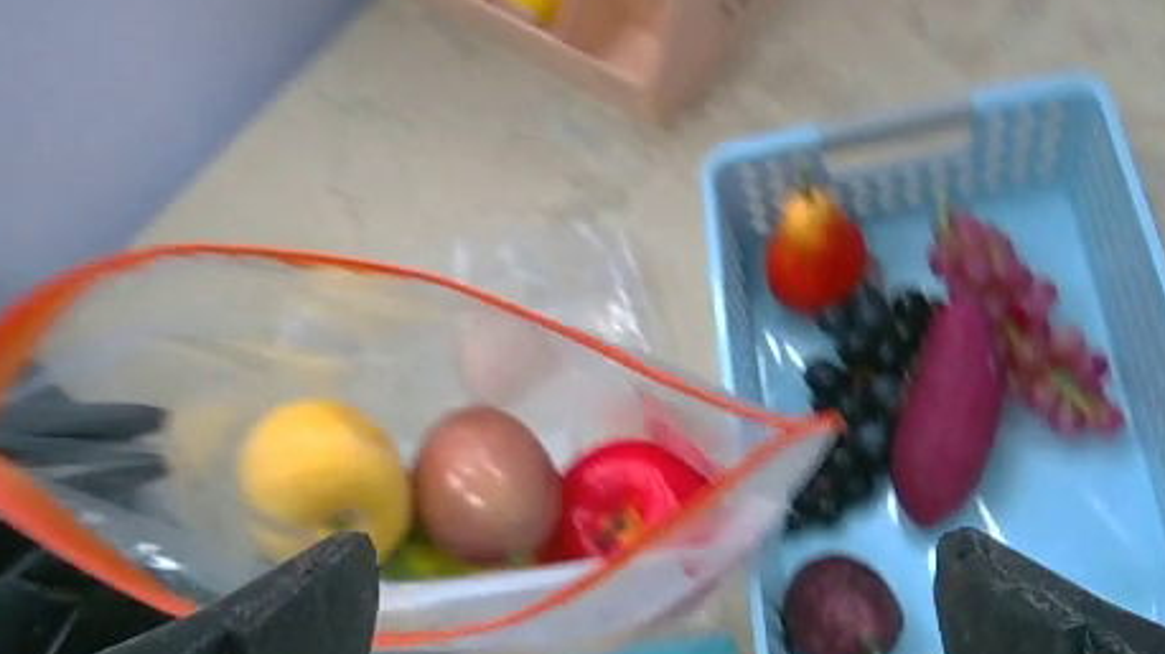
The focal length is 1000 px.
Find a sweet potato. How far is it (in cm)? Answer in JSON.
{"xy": [944, 428], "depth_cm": 48.5}
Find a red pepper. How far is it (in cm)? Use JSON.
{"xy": [629, 484], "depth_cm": 40.4}
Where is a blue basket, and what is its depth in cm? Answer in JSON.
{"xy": [1138, 515], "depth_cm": 49.5}
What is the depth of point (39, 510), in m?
0.25
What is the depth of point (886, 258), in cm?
57.6
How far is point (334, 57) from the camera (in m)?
0.76
